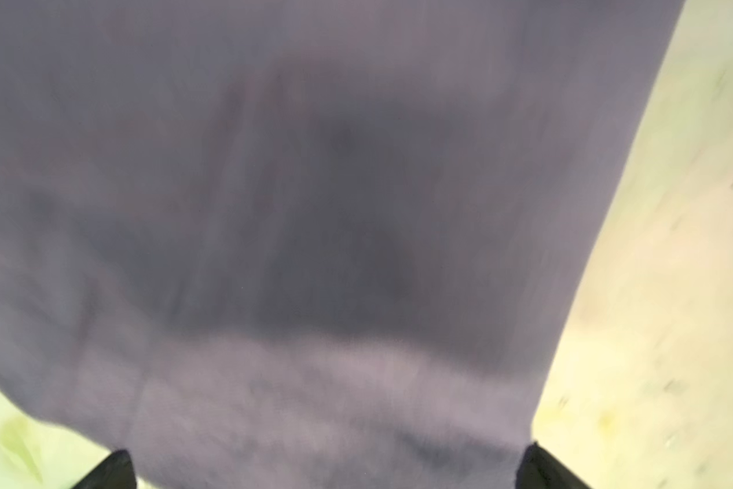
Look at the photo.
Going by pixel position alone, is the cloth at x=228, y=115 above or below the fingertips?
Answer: The cloth at x=228, y=115 appears above the fingertips in the image.
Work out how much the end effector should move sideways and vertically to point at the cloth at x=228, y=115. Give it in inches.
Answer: Jog 1.6 inches left and 2.2 inches up.
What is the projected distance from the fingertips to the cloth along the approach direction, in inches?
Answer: About 4.4 inches along the axis.
